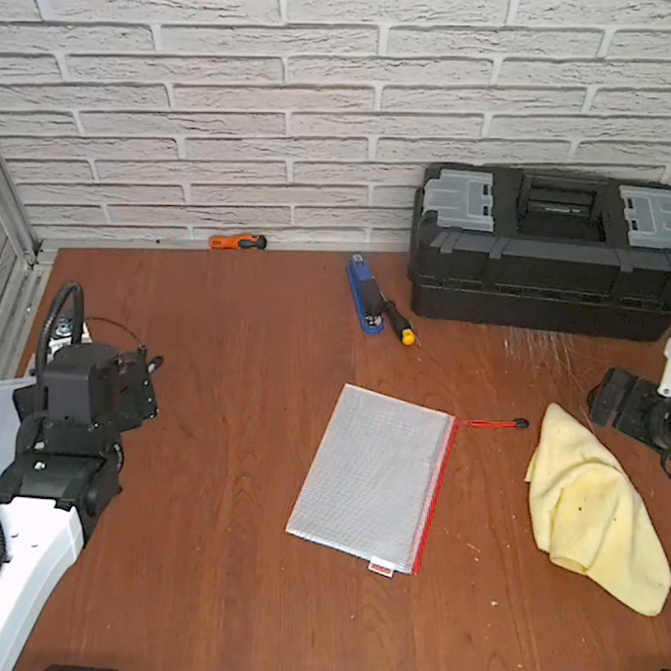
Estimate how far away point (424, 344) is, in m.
1.106
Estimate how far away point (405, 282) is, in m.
1.073
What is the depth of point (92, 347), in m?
0.661
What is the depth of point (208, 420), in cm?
101.7
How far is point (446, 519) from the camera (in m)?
0.924
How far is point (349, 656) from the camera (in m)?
0.819
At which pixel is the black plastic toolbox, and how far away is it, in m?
(542, 256), 0.996 m
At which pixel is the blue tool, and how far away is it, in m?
(370, 303), 1.089 m
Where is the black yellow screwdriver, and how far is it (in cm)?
(398, 321), 111.4 cm
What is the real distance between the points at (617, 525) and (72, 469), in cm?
66.5
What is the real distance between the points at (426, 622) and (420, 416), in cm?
27.8
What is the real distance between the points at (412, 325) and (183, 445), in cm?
40.2
